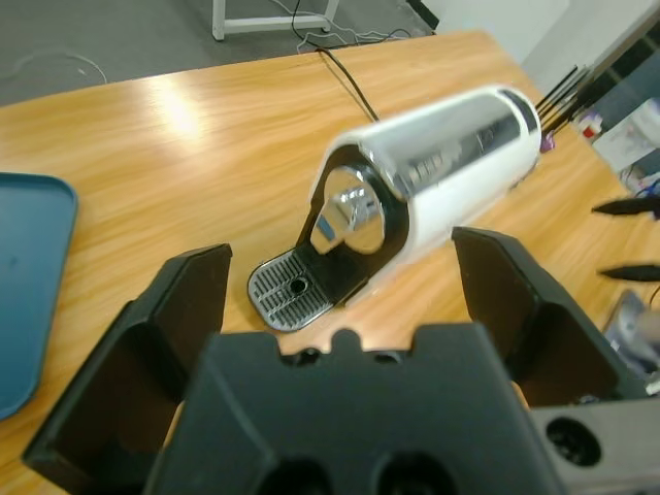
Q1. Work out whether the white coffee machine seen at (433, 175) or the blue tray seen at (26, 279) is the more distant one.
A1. the blue tray

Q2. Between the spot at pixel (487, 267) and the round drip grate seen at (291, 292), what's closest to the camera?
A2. the spot at pixel (487, 267)

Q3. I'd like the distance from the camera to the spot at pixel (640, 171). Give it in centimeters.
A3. around 176.6 centimeters

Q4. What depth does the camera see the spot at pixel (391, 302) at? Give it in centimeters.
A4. around 40.8 centimeters

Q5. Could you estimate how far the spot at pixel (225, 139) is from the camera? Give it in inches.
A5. around 16.6 inches

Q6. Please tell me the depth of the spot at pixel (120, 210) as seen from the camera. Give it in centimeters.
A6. around 33.8 centimeters

